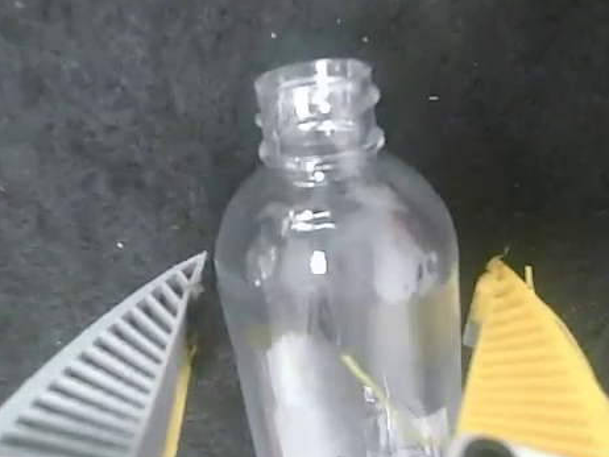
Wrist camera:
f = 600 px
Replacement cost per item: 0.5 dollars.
Operator: Range to pixel (324,98)?
Robot: 10.4 cm
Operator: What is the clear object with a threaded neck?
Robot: A bottle
Operator: What's the camera depth reading for the spot located at (30,40)?
Robot: 11.1 cm
Operator: farther from camera: the uncapped bottle located at (335,318) or pixel (29,254)?
Robot: Pixel (29,254)
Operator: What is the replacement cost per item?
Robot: 0.5 dollars
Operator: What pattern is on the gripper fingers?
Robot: They have rows of parallel ridges.
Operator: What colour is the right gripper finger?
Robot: The right gripper finger is yellow.
